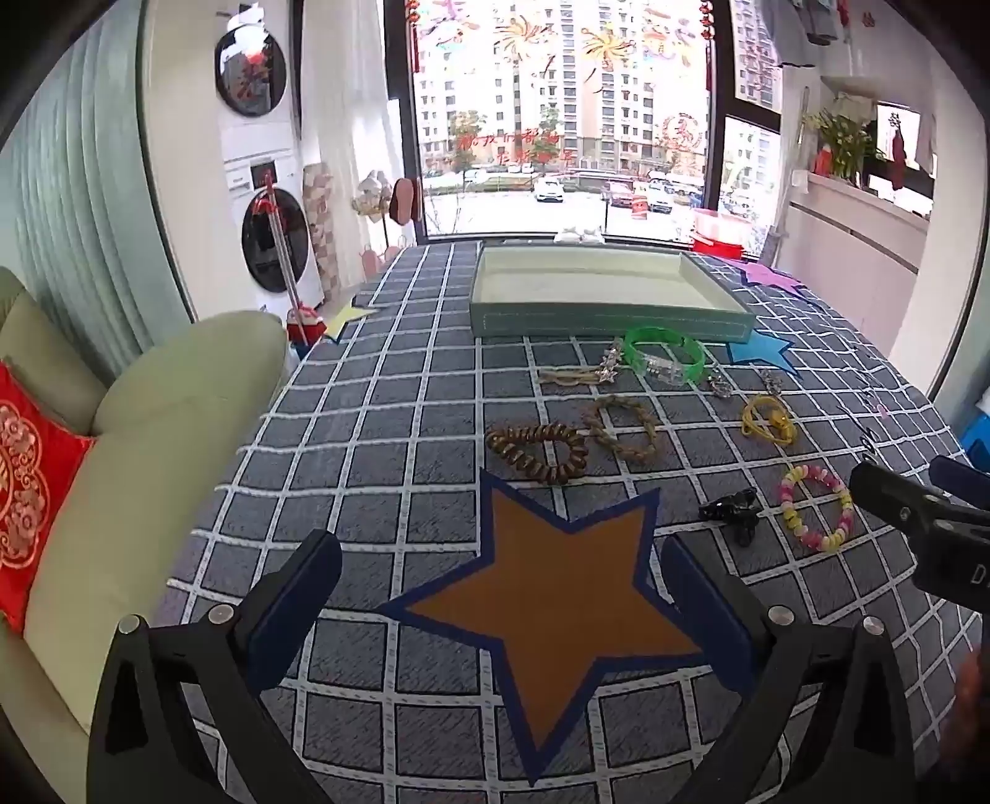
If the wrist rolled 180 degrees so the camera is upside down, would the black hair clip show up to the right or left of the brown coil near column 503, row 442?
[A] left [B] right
[A]
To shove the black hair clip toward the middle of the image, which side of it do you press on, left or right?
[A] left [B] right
[B]
